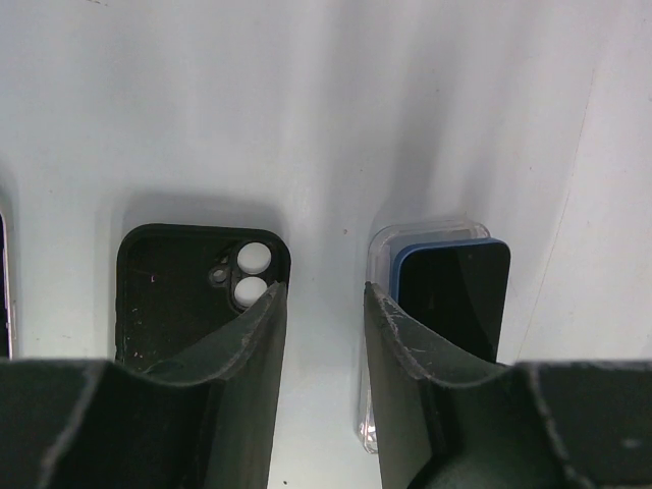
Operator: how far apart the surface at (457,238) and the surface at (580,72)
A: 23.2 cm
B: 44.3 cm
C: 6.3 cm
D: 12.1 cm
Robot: D
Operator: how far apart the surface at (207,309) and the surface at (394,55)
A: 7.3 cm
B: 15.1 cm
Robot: B
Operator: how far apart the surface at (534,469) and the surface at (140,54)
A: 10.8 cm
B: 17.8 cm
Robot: B
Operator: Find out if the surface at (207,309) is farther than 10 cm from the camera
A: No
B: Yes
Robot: B
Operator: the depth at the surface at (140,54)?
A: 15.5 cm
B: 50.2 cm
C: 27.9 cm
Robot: A
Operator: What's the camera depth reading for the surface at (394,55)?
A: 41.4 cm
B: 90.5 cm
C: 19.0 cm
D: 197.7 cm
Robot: C
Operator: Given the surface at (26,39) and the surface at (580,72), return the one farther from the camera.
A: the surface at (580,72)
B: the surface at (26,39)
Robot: A
